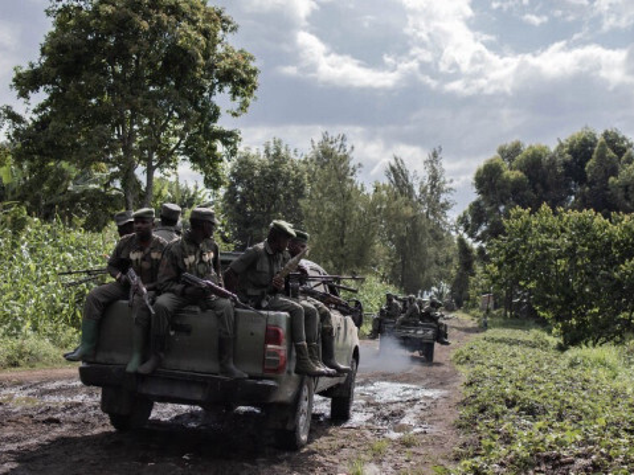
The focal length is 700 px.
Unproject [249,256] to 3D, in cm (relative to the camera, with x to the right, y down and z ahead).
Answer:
(-71, 20, 747)

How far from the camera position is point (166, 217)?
24.9ft

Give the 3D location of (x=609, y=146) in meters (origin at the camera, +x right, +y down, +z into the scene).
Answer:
(24.84, -7.76, 58.34)

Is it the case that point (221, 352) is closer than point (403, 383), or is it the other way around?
point (221, 352)

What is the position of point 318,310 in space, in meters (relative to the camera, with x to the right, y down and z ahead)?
(0.02, 0.78, 7.58)

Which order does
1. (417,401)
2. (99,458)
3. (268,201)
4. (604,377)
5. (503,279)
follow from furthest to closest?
(268,201), (503,279), (604,377), (417,401), (99,458)

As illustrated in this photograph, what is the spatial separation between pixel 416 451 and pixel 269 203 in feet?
158

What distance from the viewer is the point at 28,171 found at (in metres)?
25.9

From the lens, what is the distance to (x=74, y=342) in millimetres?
14890

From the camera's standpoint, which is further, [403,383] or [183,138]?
[183,138]

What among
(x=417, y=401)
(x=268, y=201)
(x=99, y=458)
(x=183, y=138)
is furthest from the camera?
(x=268, y=201)

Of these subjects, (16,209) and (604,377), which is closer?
(604,377)

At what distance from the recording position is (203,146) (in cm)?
2547

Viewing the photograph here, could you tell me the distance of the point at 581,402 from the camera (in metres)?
9.36

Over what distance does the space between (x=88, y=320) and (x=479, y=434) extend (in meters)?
4.64

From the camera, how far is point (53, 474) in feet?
18.6

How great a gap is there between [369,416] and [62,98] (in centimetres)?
1776

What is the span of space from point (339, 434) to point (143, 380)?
2.83 meters

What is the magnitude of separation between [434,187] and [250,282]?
6516 cm

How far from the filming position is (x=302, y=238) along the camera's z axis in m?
9.05

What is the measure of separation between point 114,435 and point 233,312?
1.98 meters

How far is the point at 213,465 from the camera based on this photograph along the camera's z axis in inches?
250

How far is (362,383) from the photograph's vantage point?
44.7 feet
